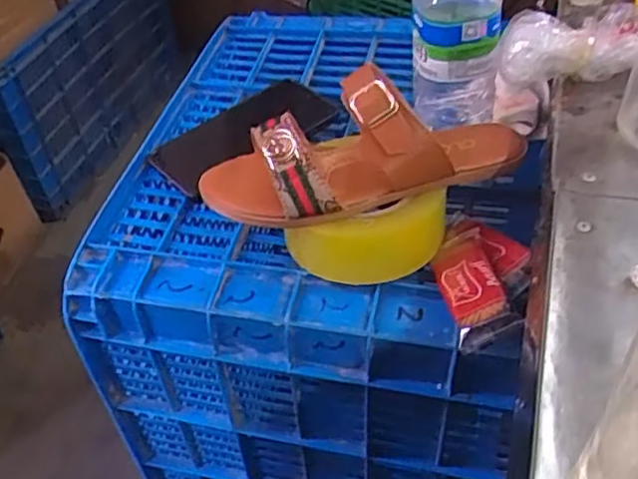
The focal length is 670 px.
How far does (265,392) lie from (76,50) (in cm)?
124.3

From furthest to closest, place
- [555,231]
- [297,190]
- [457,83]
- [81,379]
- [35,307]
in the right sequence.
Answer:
[35,307], [81,379], [457,83], [297,190], [555,231]

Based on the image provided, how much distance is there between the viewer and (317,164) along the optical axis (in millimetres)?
445

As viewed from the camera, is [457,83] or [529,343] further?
[457,83]

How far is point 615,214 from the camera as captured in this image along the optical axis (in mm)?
375

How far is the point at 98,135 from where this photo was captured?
1.675 meters

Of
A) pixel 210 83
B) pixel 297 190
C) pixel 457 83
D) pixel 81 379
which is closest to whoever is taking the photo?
pixel 297 190

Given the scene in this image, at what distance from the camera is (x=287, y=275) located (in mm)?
499

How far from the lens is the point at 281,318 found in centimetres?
46.8

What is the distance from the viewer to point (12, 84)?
137.5cm

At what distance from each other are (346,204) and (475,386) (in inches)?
6.11

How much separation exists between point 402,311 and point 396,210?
2.84 inches

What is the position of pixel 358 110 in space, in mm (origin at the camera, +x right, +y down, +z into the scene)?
(27, -88, 459)

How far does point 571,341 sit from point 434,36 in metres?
0.248

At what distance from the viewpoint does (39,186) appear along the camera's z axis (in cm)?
151.2

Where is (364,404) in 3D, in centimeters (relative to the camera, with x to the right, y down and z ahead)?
(3.5, 12.8, 52.1)

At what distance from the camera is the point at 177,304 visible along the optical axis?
496mm

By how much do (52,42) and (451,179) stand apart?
125.2 cm

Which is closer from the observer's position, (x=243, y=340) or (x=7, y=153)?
(x=243, y=340)

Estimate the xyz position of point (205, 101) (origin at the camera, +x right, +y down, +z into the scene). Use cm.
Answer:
(-11.6, -14.2, 69.1)

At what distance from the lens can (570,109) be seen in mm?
449

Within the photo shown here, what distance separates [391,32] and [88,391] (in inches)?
32.99

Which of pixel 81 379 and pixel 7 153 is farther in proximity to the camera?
pixel 7 153
